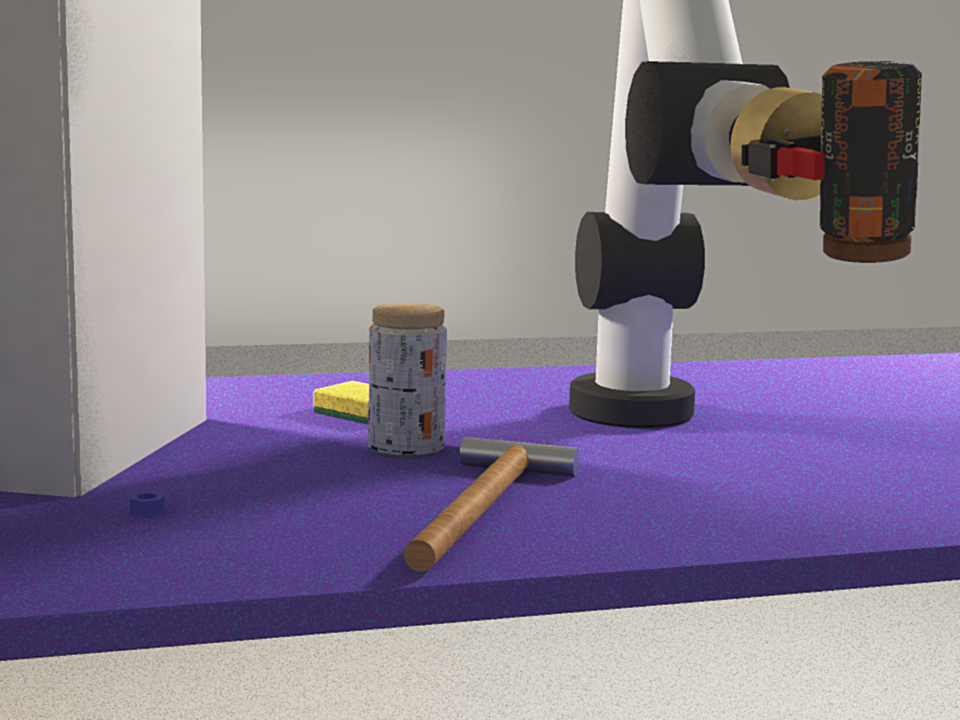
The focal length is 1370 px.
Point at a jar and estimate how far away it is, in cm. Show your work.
Pixel: (870, 160)
Opposite edges: (867, 262), (872, 61)
Apparent span = √((872 - 867)² + (262 - 61)²) = 201 px
Physical span ≈ 14.0 cm
Distance = focal length × physical span / apparent span = 1370 × 14.0 / 201 = 95.4 cm
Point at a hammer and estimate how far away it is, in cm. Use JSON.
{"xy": [485, 490], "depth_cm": 115.5}
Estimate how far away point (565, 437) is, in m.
1.428
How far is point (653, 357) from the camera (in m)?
1.491
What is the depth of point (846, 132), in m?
0.954
